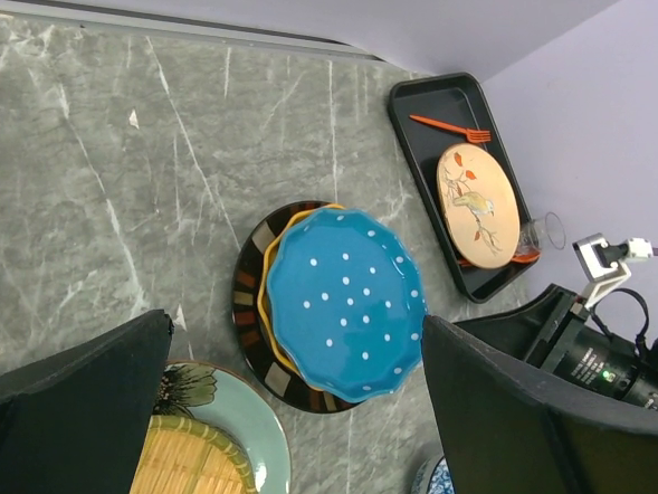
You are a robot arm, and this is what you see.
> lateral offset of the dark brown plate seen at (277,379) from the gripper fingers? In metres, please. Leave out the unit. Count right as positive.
-0.029
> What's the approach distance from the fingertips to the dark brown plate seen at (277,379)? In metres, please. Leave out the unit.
0.106
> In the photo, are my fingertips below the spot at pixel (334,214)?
yes
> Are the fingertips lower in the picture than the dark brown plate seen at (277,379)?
no
